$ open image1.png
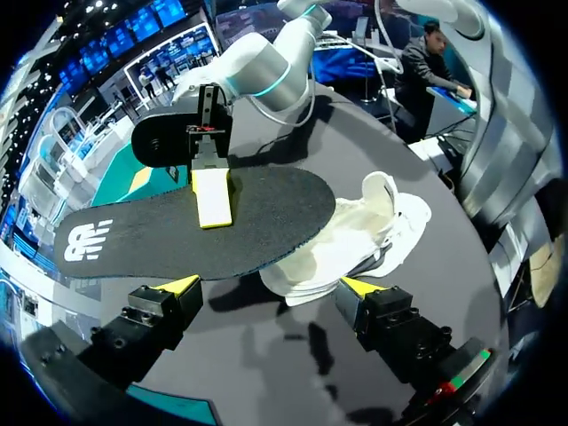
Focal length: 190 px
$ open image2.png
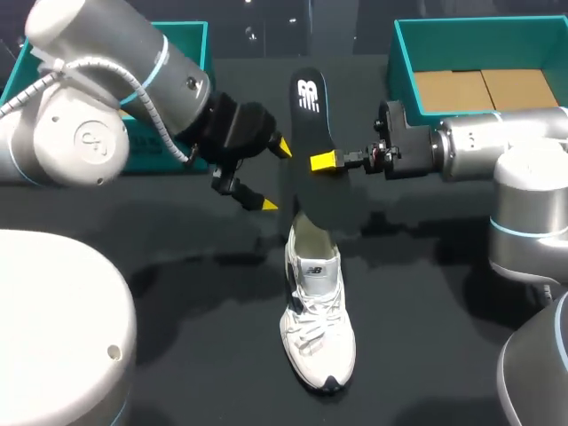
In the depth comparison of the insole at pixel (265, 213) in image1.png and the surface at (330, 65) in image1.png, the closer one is the insole at pixel (265, 213) in image1.png.
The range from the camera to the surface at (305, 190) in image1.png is 159 millimeters.
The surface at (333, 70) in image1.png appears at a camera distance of 1831 millimeters.
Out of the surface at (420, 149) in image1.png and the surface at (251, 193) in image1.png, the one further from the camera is the surface at (420, 149) in image1.png.
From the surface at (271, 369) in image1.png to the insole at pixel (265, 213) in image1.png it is 253 millimeters.
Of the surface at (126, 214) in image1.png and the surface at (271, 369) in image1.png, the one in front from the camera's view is the surface at (126, 214) in image1.png.
